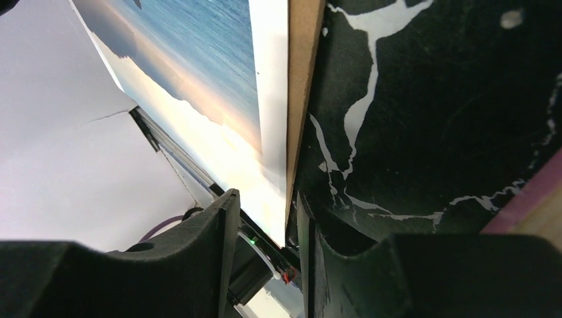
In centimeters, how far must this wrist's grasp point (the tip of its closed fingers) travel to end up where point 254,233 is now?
17.5

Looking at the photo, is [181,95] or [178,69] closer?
[178,69]

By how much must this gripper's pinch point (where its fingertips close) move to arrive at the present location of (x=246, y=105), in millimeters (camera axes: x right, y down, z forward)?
(-9, -44, -14)

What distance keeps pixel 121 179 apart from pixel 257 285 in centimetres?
35.3

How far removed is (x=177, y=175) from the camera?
23.72 inches

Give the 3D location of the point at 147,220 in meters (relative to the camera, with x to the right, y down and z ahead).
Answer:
(-0.283, 0.125, 0.605)

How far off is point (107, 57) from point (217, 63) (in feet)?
0.876

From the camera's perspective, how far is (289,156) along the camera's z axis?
136mm

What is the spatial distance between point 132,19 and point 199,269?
0.171m

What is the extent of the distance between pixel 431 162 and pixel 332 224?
36mm

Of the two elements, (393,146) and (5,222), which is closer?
(393,146)

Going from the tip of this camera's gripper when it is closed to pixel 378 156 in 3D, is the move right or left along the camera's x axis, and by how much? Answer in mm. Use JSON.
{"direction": "right", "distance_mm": 39}

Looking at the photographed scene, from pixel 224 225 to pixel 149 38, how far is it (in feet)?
0.443

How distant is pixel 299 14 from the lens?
78mm

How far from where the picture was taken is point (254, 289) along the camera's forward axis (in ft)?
0.992

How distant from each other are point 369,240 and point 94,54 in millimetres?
457

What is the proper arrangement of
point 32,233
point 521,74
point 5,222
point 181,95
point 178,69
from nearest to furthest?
point 521,74 < point 178,69 < point 181,95 < point 5,222 < point 32,233

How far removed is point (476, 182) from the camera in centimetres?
7.1

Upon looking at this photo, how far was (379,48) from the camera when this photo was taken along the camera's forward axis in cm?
6.8

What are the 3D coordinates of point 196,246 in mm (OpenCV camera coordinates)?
(-22, 22, 76)

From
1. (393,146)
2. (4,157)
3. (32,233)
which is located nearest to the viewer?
(393,146)

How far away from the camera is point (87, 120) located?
430 mm

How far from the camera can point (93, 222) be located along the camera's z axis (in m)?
0.517

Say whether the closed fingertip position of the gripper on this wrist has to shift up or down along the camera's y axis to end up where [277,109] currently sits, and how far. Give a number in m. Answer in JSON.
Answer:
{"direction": "up", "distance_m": 0.039}

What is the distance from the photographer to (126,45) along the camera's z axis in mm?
227

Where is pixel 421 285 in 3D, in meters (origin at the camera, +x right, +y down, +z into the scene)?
(0.015, 0.013, 0.031)

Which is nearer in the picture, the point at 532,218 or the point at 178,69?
the point at 532,218
